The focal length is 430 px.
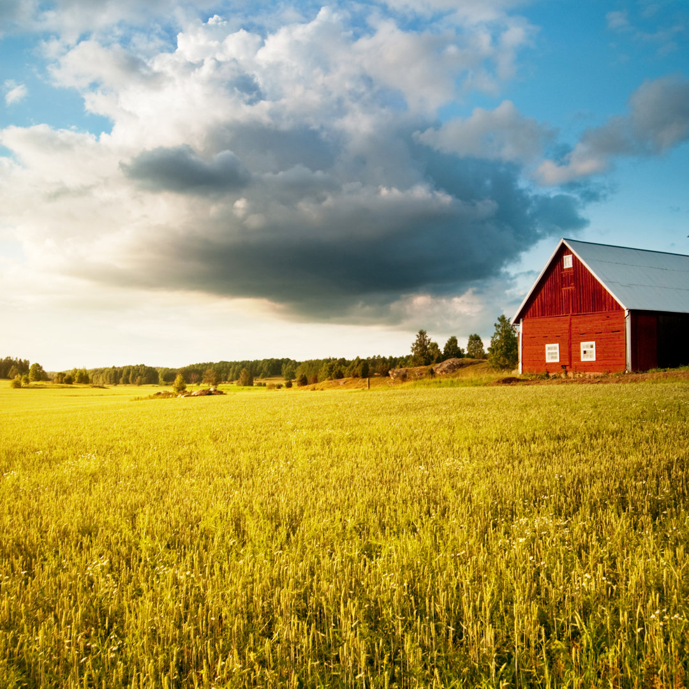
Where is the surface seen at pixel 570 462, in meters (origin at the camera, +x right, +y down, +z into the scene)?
(3.92, 2.05, 7.54)

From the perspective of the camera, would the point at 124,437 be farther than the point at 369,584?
Yes

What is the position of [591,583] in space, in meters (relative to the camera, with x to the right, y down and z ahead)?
(1.94, 1.88, 3.43)

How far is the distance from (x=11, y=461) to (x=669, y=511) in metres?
12.6

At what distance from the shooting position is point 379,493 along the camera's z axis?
5938 millimetres

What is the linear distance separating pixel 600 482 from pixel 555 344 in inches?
1453

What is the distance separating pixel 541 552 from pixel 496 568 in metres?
0.56

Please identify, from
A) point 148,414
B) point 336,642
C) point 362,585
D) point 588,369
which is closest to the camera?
point 336,642

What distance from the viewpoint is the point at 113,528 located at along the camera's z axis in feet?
17.3

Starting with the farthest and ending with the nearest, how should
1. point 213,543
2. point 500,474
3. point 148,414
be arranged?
point 148,414 → point 500,474 → point 213,543

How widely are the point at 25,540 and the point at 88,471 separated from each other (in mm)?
3866

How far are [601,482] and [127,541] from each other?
626 cm

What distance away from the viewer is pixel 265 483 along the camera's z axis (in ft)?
22.1

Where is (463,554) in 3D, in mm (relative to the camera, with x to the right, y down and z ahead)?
(1113, 1961, 4070)

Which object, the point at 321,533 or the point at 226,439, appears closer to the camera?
the point at 321,533

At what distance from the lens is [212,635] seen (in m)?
3.06

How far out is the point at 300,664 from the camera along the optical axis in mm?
2727

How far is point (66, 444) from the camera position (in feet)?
39.7

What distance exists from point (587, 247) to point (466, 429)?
37.8m

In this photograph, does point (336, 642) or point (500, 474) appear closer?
point (336, 642)

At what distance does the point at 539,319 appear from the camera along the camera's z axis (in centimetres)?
4097

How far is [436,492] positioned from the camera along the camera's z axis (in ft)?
19.6

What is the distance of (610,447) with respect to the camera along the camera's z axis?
873 cm
